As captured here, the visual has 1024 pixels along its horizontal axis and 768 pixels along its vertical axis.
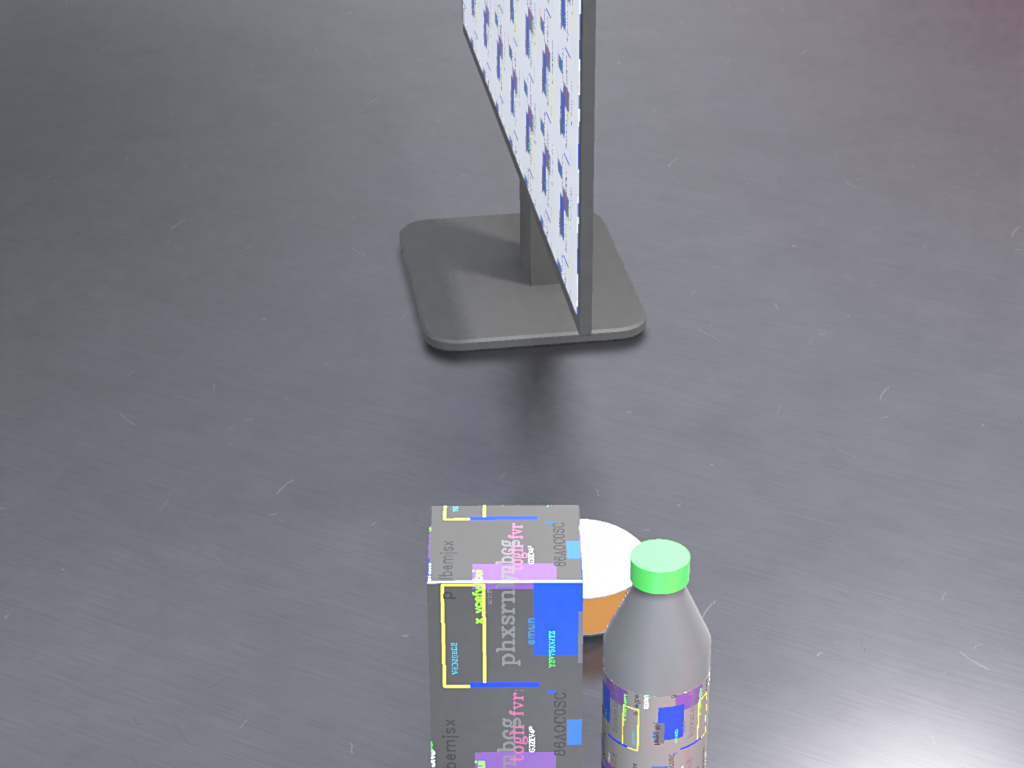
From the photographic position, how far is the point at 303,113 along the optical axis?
2092 millimetres

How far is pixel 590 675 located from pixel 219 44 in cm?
111.1

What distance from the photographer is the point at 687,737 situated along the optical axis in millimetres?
1162

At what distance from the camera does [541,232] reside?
1610 millimetres

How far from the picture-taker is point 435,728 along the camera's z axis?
3.590ft

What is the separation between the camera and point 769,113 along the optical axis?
208.6 cm

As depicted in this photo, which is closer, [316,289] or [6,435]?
[6,435]

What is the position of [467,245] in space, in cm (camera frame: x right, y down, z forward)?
(-3.6, -11.1, 181.7)

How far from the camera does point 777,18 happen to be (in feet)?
7.582

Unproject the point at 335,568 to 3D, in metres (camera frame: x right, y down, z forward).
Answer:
(-0.111, 0.116, 1.425)

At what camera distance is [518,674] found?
1.079m

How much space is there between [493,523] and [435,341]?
23.30 inches

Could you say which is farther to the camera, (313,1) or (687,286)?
(313,1)

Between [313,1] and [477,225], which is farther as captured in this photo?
[313,1]

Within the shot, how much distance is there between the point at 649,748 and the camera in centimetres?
116.0

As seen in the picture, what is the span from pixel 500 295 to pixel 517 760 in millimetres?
683

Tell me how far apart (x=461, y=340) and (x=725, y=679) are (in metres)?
0.440
